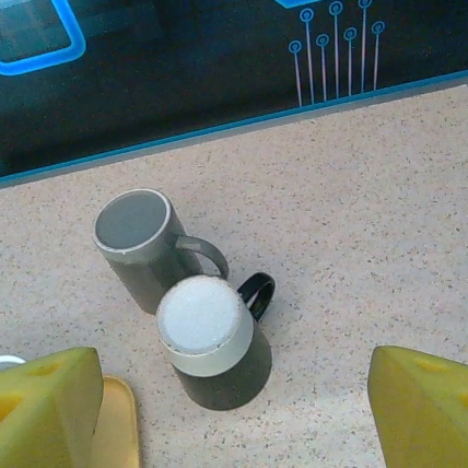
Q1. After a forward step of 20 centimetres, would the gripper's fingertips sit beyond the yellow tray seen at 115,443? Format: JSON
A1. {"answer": true}

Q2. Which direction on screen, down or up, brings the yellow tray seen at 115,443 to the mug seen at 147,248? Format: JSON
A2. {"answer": "up"}

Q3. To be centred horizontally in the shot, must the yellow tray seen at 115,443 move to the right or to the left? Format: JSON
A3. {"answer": "right"}

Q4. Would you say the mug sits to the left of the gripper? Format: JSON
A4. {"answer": true}

